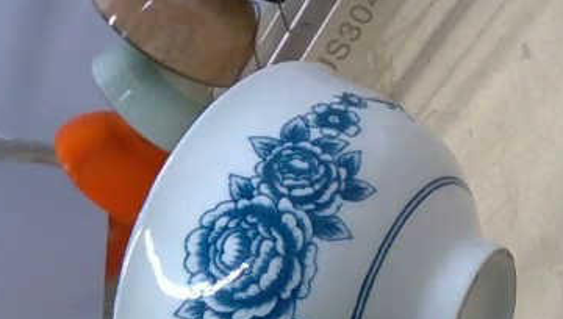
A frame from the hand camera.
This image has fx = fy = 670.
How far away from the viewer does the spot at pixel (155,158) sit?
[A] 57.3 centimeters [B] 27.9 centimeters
[A] 57.3 centimeters
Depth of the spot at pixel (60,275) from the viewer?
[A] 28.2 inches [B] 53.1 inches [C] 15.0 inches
[A] 28.2 inches
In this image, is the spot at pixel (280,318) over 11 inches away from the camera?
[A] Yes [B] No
[B] No
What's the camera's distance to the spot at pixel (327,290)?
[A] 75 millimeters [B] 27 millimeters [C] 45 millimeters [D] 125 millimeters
[D] 125 millimeters
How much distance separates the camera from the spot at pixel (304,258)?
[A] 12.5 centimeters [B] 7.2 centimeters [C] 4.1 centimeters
[A] 12.5 centimeters
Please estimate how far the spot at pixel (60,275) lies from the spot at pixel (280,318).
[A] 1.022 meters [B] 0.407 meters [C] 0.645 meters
[C] 0.645 meters
